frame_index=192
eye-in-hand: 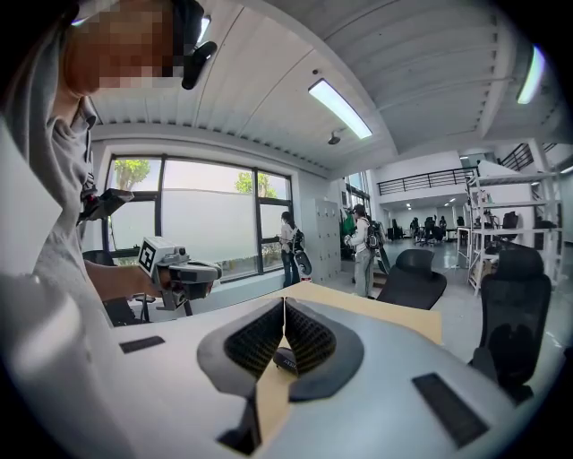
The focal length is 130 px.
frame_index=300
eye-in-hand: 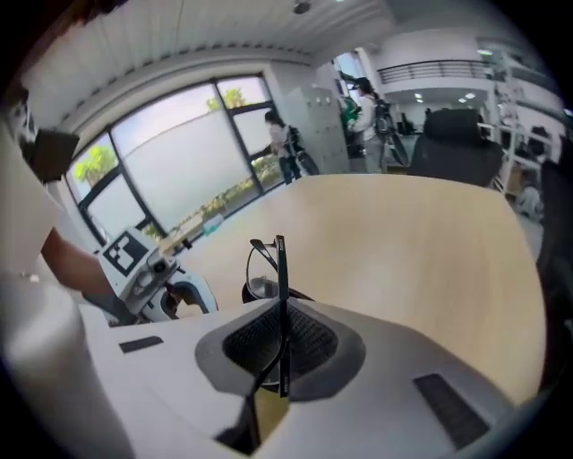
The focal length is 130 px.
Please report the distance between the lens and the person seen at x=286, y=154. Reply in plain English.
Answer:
2.06 meters, roughly.
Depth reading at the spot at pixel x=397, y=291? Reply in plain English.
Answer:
The depth is 0.16 meters.
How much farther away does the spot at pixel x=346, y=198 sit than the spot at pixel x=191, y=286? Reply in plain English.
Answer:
About 0.26 meters further away.
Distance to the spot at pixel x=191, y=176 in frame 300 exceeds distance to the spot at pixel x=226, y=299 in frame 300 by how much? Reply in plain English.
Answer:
1.44 meters more distance.
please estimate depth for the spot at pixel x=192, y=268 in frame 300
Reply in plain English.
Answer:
Maybe 0.47 meters.
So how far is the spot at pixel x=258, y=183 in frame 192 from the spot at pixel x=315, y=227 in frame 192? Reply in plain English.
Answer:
Just about 1.50 meters.
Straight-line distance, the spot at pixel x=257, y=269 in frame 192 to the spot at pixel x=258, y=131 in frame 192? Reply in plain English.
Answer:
I'd say 2.53 meters.
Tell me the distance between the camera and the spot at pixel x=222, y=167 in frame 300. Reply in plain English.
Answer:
1.95 meters, roughly.
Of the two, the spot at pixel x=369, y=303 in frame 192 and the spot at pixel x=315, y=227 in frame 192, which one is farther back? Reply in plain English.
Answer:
The spot at pixel x=315, y=227 in frame 192, it's more distant.
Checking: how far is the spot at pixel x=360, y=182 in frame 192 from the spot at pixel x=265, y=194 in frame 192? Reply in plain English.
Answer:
Looks like 4.05 meters.
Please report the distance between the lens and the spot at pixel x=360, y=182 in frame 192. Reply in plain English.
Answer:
4.77 meters.
